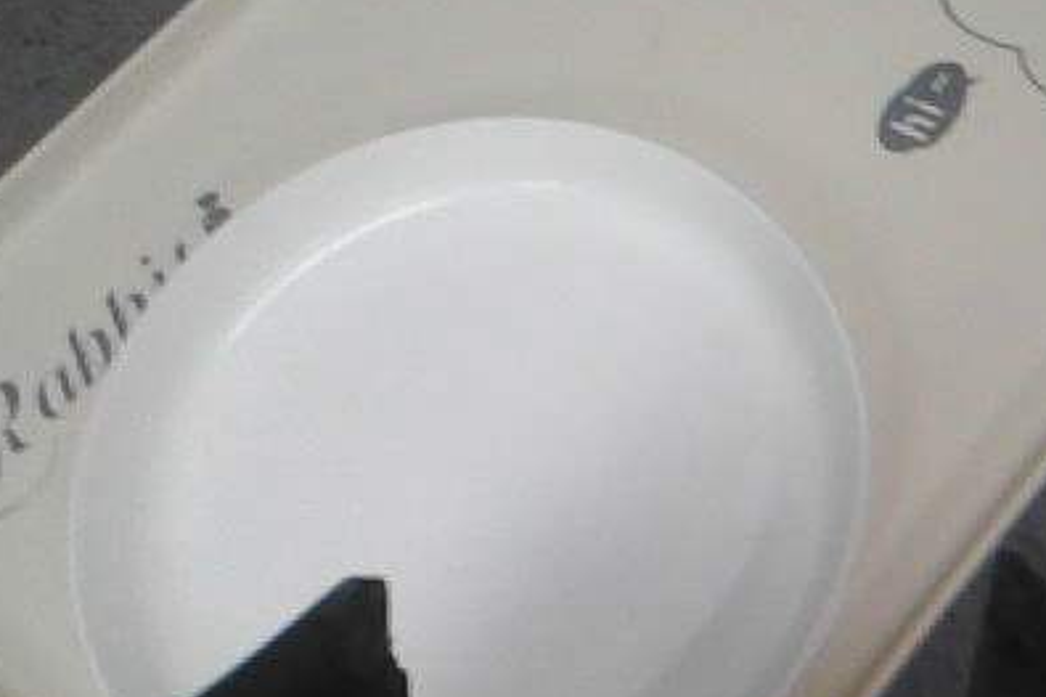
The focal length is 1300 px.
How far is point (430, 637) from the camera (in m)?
0.299
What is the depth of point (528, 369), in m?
0.322
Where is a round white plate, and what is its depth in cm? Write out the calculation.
Location: (517, 369)
Edge pixels: (148, 316), (815, 640)
Apparent size = sqrt((815 - 148)**2 + (640 - 316)**2) = 742 px
True size ~ 17.8 cm
Depth = focal length * true size / apparent size = 1300 * 17.8 / 742 = 31.2 cm
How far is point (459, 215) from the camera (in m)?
0.339
